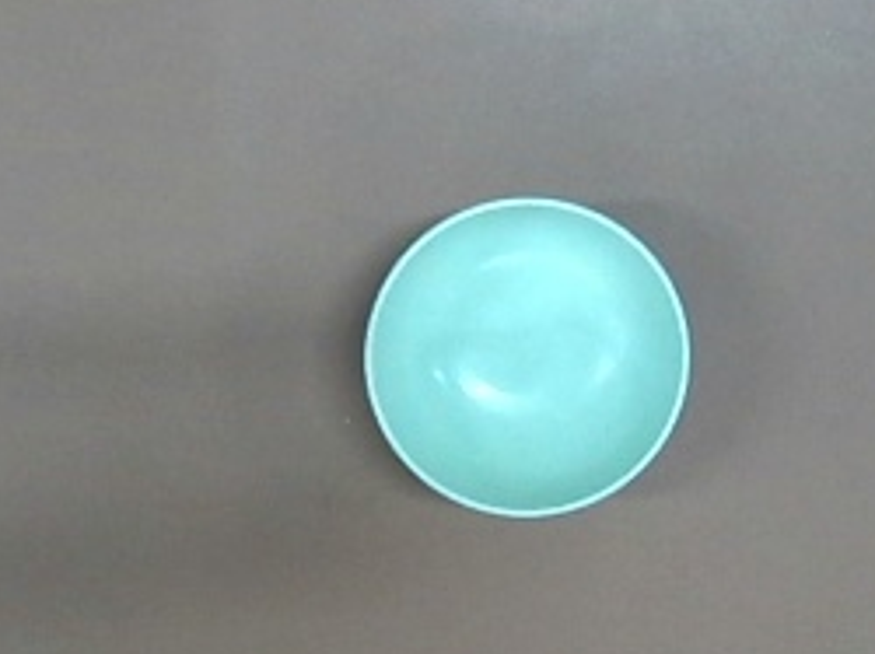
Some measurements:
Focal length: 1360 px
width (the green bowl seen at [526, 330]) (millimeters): 139
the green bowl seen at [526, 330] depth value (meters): 0.60
